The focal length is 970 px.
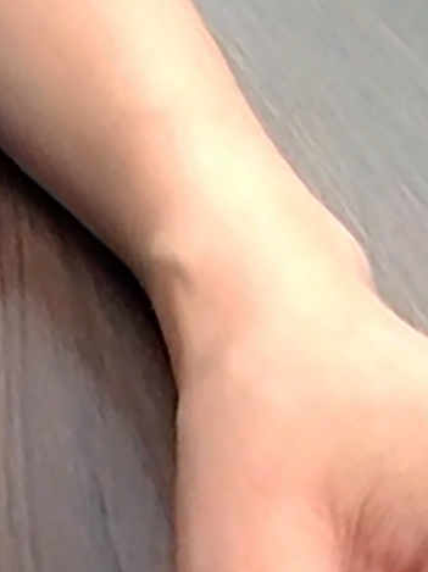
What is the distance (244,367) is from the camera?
158 mm

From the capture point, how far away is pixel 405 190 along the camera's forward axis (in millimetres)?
268

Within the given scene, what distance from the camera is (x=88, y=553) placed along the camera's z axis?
199mm

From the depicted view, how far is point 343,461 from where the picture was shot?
13.8 centimetres

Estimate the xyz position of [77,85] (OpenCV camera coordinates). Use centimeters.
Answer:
(-3.3, -4.8, 23.0)

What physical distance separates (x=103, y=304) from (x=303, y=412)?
11.0cm

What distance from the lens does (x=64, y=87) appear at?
0.763 ft

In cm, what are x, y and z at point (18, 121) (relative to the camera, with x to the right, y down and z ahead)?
(-5.0, -4.2, 24.5)

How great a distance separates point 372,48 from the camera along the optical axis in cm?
31.9

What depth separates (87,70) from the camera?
23.0 cm

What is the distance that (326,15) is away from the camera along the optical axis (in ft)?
1.105

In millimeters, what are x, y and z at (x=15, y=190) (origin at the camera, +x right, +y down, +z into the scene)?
(-58, -28, 283)

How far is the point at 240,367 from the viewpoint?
159mm
